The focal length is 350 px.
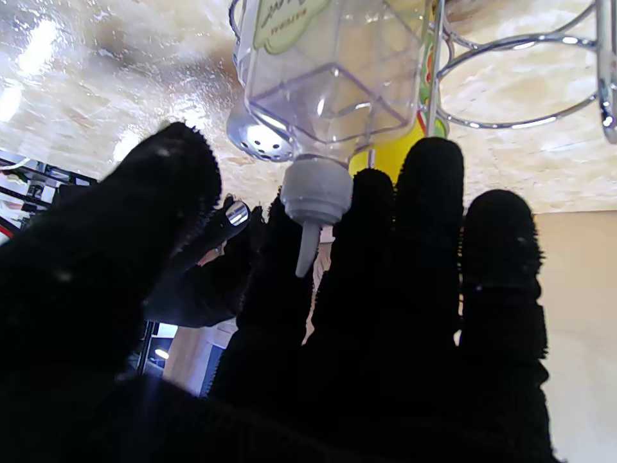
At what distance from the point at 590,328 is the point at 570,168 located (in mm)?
200

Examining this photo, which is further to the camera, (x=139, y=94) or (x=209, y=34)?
(x=139, y=94)

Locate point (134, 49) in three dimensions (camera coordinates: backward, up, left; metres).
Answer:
(-0.272, 0.139, 0.133)

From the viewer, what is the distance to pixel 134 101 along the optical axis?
0.361 metres

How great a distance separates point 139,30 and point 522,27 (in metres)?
0.243

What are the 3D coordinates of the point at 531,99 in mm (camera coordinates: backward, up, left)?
(-239, 91, -153)

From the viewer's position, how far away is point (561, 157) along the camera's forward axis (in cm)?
30.4

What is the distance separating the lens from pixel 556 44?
0.190 meters

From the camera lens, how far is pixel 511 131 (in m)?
0.279

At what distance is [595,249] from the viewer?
1.341 feet

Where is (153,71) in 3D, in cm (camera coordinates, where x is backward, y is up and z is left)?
(-29.7, 13.4, 13.0)

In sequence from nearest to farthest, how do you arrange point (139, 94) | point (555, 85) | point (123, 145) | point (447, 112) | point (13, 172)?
point (555, 85) → point (447, 112) → point (139, 94) → point (123, 145) → point (13, 172)

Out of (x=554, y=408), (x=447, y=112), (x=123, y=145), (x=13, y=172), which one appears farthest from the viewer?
(x=13, y=172)

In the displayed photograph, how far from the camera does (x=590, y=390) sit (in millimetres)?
372

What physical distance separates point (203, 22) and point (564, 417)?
513mm

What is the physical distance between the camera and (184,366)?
0.853 metres

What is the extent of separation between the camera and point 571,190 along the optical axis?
0.363m

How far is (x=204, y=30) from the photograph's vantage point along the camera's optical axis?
0.237m

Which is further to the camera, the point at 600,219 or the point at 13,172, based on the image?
the point at 13,172

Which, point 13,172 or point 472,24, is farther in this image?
point 13,172

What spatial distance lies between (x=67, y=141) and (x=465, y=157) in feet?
1.801

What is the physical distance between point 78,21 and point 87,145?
328mm

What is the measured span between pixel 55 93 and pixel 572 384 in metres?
0.647
